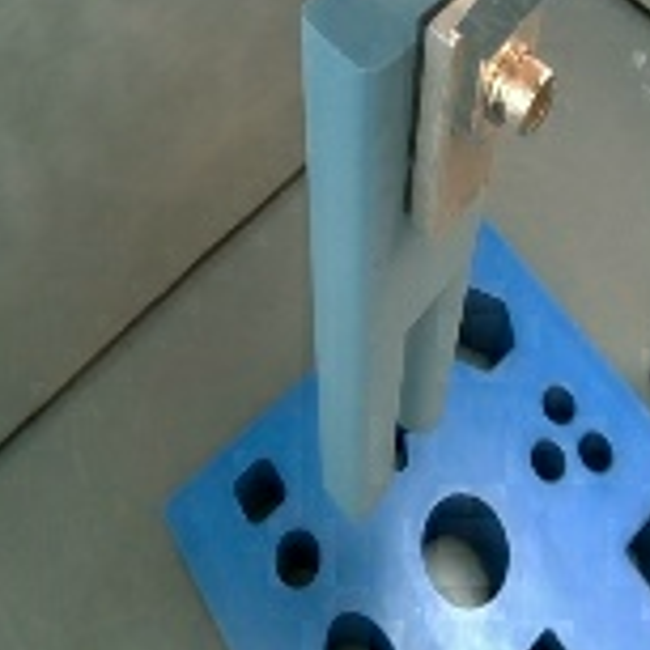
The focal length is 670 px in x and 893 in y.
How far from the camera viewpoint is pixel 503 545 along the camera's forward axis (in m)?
0.34

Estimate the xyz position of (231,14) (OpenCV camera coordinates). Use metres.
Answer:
(-0.063, -0.158, 0.447)

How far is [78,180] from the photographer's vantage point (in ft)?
1.35

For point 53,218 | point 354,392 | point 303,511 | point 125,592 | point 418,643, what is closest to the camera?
point 354,392

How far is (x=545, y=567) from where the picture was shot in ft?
1.07

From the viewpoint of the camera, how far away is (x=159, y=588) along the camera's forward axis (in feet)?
1.23

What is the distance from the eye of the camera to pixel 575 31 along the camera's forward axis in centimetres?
55.4

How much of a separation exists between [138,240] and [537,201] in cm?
28.1

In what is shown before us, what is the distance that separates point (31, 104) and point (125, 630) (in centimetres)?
23.2

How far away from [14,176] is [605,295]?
38.1cm

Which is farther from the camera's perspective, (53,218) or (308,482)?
(53,218)

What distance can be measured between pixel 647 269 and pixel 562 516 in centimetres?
18.8

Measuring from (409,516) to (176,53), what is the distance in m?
0.27

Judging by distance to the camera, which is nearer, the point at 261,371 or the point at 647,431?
the point at 647,431

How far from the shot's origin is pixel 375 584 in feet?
1.06

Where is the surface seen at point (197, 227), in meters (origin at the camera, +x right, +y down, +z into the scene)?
(-0.086, -0.050, 0.453)

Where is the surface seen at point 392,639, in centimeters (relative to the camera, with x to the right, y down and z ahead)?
(3.2, 11.0, 31.4)

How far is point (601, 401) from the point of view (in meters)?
0.36

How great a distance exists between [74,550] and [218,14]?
10.50 inches

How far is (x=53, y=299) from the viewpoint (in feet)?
1.36

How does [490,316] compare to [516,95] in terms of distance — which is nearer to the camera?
[516,95]

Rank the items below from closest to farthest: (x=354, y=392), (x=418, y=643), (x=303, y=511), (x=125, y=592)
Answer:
1. (x=354, y=392)
2. (x=418, y=643)
3. (x=303, y=511)
4. (x=125, y=592)

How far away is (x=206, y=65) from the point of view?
0.44 meters
